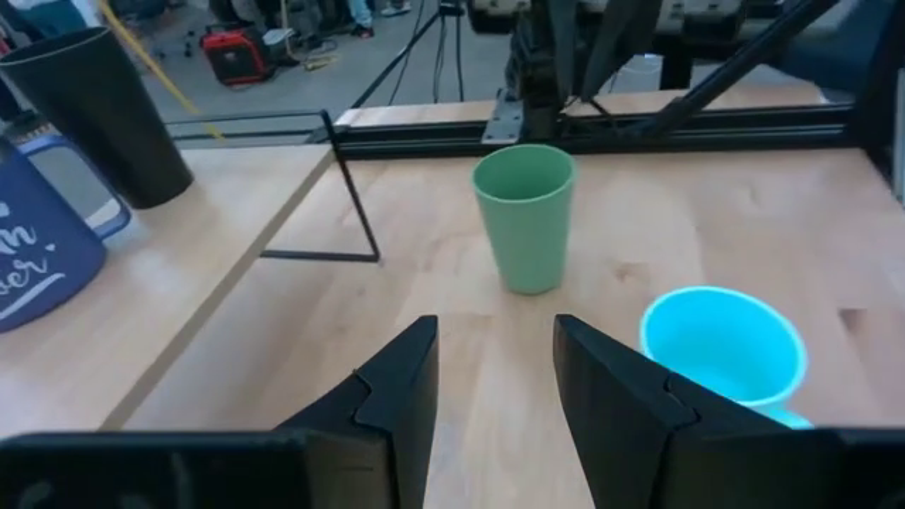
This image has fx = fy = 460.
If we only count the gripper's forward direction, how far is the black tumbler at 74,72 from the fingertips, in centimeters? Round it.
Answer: 25 cm
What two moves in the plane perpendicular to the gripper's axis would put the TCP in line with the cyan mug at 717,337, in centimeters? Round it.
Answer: right: 16 cm and down: 10 cm
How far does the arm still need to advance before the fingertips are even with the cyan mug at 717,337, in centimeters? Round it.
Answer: 17 cm
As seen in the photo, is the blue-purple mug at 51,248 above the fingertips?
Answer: yes
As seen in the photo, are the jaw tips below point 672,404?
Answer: no
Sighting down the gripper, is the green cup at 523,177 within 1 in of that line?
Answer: no
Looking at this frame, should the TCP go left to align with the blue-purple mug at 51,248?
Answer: yes
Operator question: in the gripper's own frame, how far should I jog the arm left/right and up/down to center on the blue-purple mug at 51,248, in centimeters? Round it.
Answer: left: 28 cm and down: 4 cm
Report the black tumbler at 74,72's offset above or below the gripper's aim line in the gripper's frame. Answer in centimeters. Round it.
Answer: up: 7 cm
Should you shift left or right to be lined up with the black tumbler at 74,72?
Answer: left
